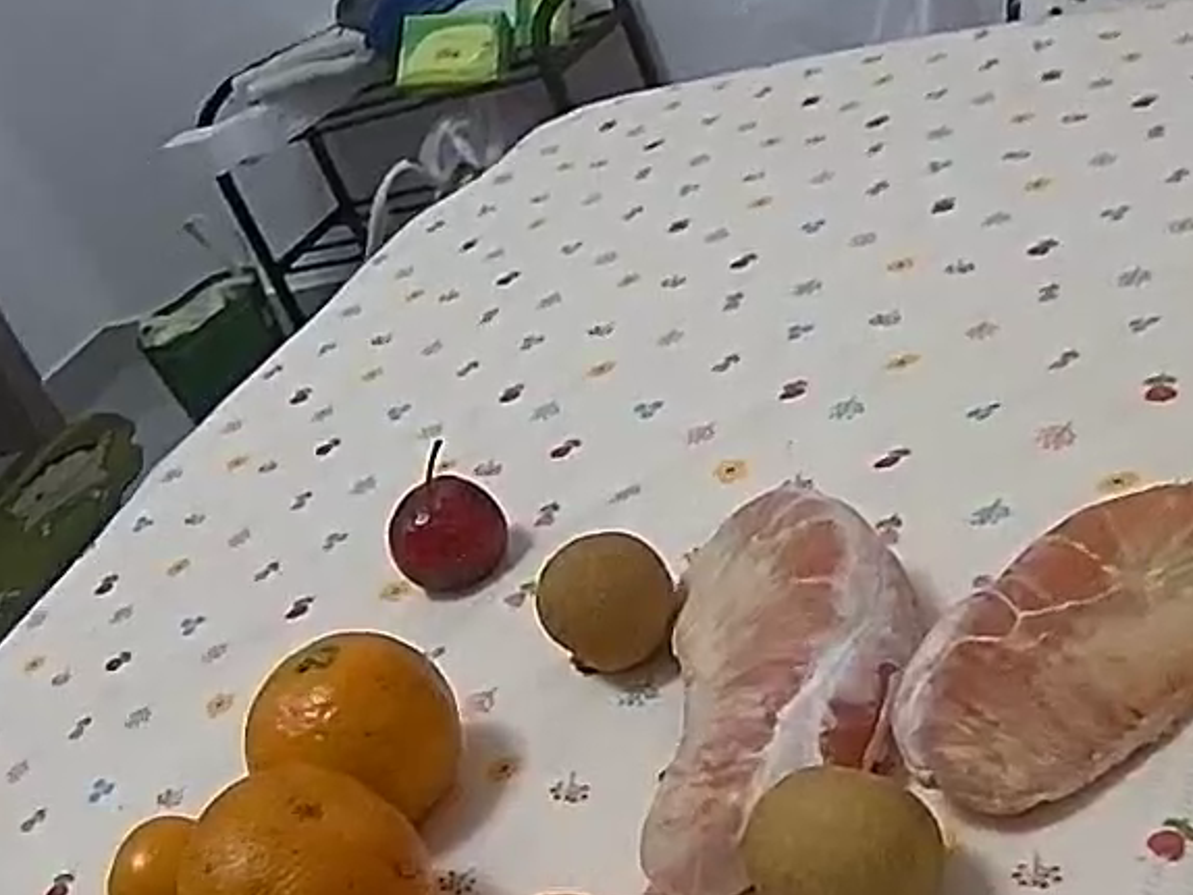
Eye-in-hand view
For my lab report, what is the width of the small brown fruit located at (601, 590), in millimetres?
26 mm
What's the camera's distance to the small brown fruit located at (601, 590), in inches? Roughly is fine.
11 in
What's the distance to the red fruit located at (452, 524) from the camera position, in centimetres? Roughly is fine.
33 cm
